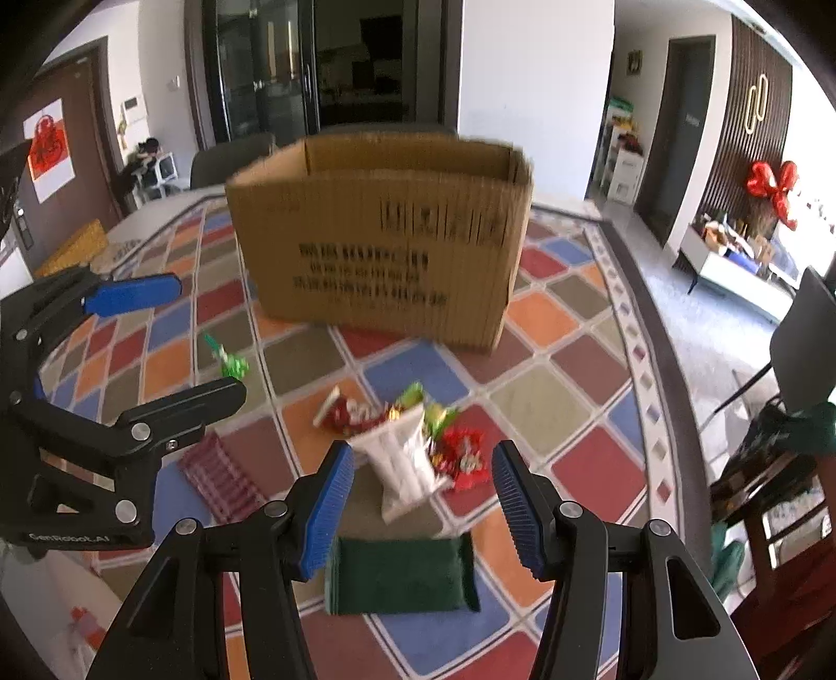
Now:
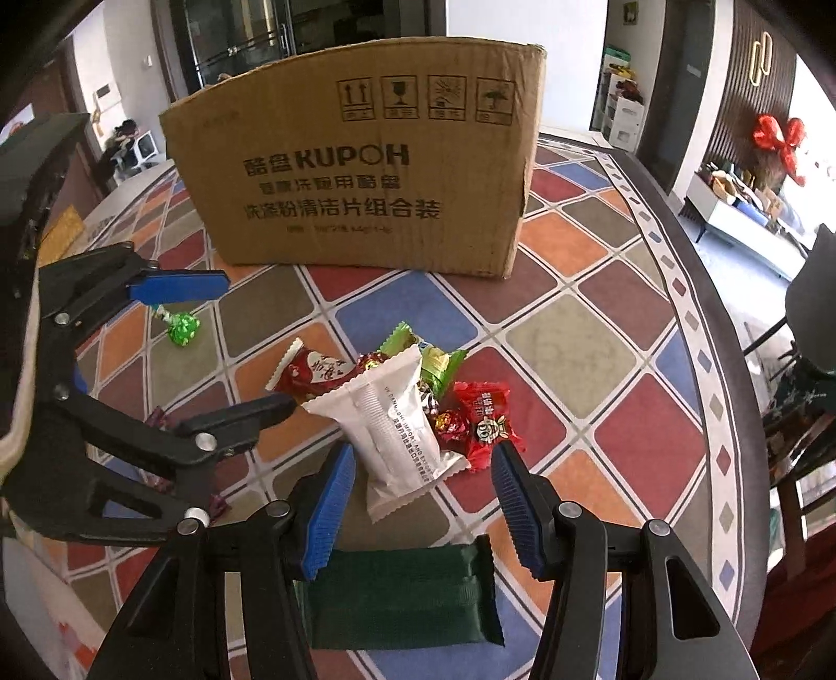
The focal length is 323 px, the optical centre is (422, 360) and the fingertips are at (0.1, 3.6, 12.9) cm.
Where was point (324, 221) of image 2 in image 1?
[358, 298]
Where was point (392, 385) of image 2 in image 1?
[410, 428]
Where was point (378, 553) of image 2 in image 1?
[391, 543]
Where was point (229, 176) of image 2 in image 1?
[285, 252]
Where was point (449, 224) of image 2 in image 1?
[453, 311]
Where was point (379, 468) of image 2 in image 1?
[395, 485]
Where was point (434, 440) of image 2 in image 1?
[431, 468]
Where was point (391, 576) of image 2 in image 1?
[399, 559]
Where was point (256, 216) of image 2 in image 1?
[303, 286]
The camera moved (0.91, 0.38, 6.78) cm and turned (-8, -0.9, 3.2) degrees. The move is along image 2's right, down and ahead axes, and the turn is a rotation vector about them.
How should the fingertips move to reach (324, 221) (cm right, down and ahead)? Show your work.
In image 1: (358, 298)
Lens distortion: too large to triangulate
Depth by eye ≈ 18.2 cm
Right of the camera ≈ -6.2 cm
Down from the camera ≈ -8.7 cm
From the fingertips = (right, down, depth) - fingertips = (-6.2, -8.7, 18.2) - (0.1, 3.6, 12.9) = (-6.3, -12.3, 5.3) cm
If I closed now, would that point be between the fingertips? no
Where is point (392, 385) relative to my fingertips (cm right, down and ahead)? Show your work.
In image 1: (410, 428)
Lens distortion: small
With the camera's turn undone = (410, 428) rotated by (8, 0.9, -3.2) degrees = (418, 382)
Disparity in x = 418 - 392 = 26 px
Pixels from centre = 418 - 422 = -4 px
Depth = (focal length · move right - pixels from centre · move ahead) / disparity = (323 · 0.91 - (-4) · 6.78) / 26 = (293.93 - (-27.12)) / 26 = 321.05 / 26 = 12.3 cm
Right of the camera = (x - centre x) · depth / focal length = (392 - 422) · 12.3 / 323 = -1.1 cm
Down from the camera = (y - centre y) · depth / focal length = (385 - 360) · 12.3 / 323 = 1.0 cm
From the fingertips = (right, down, depth) - fingertips = (-1.1, 1.0, 12.3) - (0.1, 3.6, 12.9) = (-1.2, -2.6, -0.6) cm
If I closed now, would that point be between the fingertips? no
